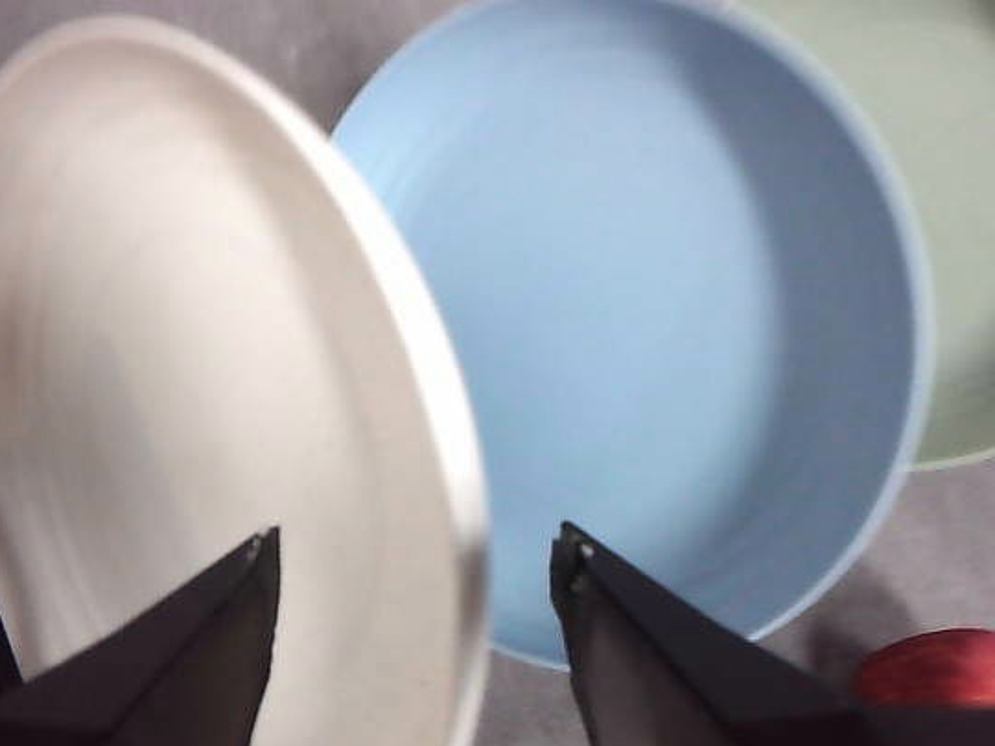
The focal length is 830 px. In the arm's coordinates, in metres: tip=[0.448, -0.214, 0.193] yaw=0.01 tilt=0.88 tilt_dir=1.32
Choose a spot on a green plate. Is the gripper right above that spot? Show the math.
Green plate: pixel (894, 15)
Where the gripper would land: (356, 612)
Offset right in the image ≈ 0.199 m
Offset up in the image ≈ 0.234 m
Image right, in the arm's axes = (cos(yaw), sin(yaw)) = (cos(0.01), sin(0.01)) = (1.000, 0.010)
Image up, in the arm's axes = (-sin(yaw), cos(yaw)) = (-0.010, 1.000)
Move = offset right × image right + offset up × image up = 0.199 × (1.000, 0.010) + 0.234 × (-0.010, 1.000) = (0.197, 0.236) m
Goal = tip + move = (0.448, -0.214) + (0.197, 0.236) = (0.645, 0.022) m
Length of the move = √(0.197² + 0.236²) = 0.307 m
Lined up (within 0.02 m)? 0.307 ≥ 0.02, so no
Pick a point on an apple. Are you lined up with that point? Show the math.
Apple: pixel (944, 667)
Where the gripper would land: (356, 612)
Offset right in the image ≈ 0.247 m
Offset up in the image ≈ 0.014 m, ignoring height (the point only appears below the landing spot because of the viewpoint)
Image right, in the arm's axes = (cos(yaw), sin(yaw)) = (cos(0.01), sin(0.01)) = (1.000, 0.010)
Image up, in the arm's axes = (-sin(yaw), cos(yaw)) = (-0.010, 1.000)
Move = offset right × image right + offset up × image up = 0.247 × (1.000, 0.010) + 0.014 × (-0.010, 1.000) = (0.247, 0.016) m
Goal = tip + move = (0.448, -0.214) + (0.247, 0.016) = (0.695, -0.198) m
Length of the move = √(0.247² + 0.016²) = 0.248 m
Lined up (within 0.02 m)? 0.248 ≥ 0.02, so no
